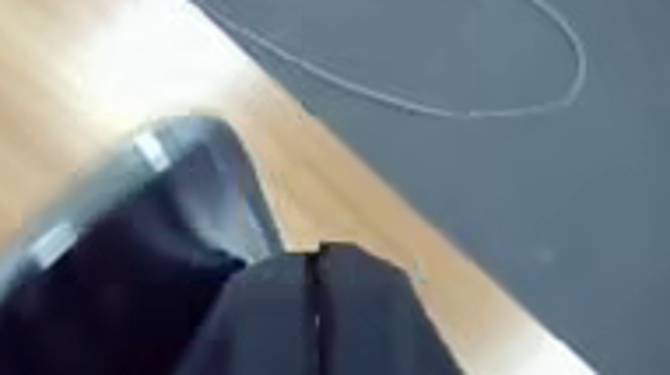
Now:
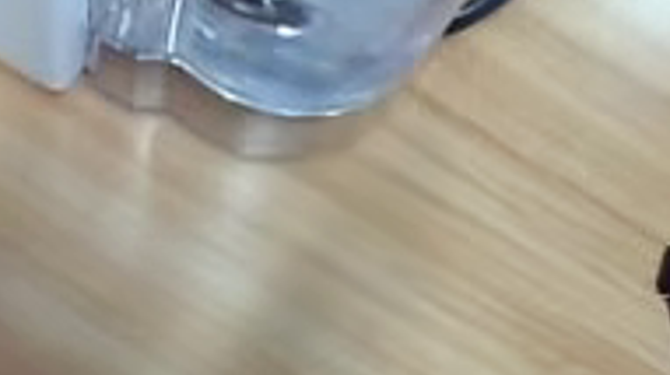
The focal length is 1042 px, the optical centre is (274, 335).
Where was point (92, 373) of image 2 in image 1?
out of view
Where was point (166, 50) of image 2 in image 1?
out of view
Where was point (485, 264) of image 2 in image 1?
out of view
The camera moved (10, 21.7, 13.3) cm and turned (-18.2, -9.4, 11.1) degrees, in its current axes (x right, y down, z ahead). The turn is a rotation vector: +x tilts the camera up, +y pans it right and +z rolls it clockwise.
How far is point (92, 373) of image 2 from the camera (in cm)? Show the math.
Same point in image 1: out of view, so can't triangulate
Estimated depth: about 23.1 cm
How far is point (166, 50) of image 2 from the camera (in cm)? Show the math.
Same point in image 1: out of view, so can't triangulate
Estimated depth: about 21.9 cm
